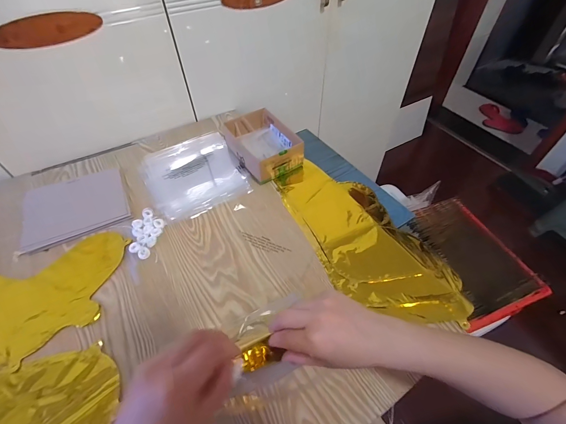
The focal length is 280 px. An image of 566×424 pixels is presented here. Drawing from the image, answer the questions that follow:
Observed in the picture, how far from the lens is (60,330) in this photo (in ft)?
1.475

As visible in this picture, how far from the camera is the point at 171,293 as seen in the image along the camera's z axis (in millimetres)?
490

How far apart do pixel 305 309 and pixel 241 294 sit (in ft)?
0.732

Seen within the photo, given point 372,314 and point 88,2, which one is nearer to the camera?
point 372,314

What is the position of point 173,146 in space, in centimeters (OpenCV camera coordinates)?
(-29.5, -17.7, 75.8)

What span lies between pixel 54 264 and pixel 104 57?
1.614ft

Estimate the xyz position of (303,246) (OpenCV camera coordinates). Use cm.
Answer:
(4.0, 6.7, 54.9)

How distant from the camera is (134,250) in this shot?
1.745ft

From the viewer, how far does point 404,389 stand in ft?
1.282

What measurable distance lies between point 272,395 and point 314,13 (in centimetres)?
96.0

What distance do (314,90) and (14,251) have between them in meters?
0.944

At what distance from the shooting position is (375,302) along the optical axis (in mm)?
471

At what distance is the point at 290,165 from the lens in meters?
0.669

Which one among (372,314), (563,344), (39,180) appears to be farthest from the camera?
(563,344)

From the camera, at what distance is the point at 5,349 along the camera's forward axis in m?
0.435

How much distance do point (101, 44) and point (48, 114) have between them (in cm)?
21.3

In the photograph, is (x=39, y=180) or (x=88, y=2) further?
(x=39, y=180)

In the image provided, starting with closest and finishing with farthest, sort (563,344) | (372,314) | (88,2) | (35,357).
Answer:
(372,314)
(35,357)
(88,2)
(563,344)

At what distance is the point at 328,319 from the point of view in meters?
0.280

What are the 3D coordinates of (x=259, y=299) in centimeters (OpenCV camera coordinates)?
(-4.0, 15.1, 48.1)

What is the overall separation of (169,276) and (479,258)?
0.896 m

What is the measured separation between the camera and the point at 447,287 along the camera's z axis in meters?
0.493

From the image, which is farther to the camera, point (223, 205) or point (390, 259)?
point (223, 205)
